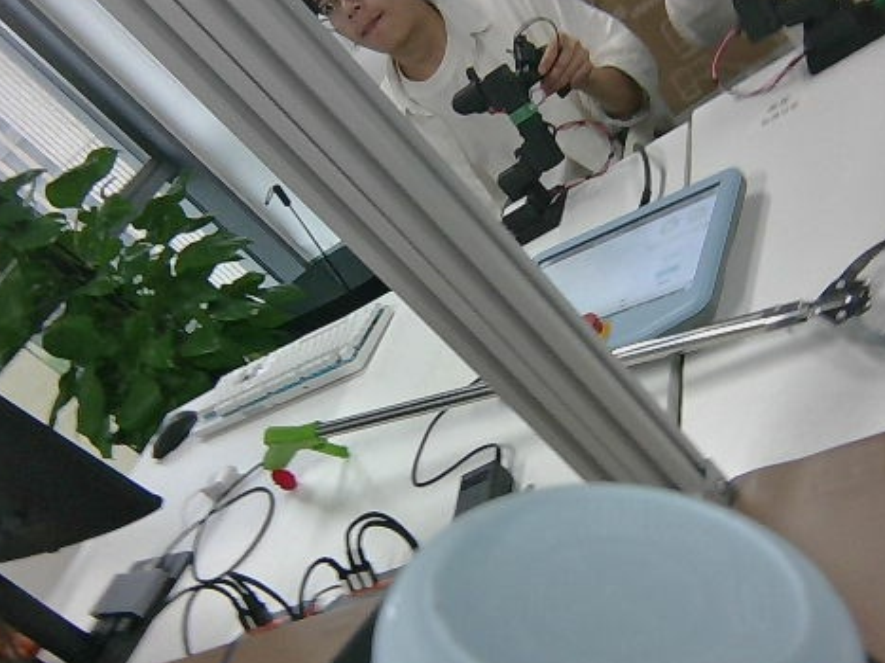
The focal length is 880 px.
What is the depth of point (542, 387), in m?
0.489
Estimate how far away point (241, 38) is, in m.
0.385
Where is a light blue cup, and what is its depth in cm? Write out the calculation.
Position in the image: (614, 618)
Edges: (379, 618), (849, 618)
Apparent size = 849 - 379 = 470 px
True size ≈ 6.3 cm
Distance from the camera = focal length * true size / apparent size = 880 * 6.3 / 470 = 11.8 cm
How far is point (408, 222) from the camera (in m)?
0.432
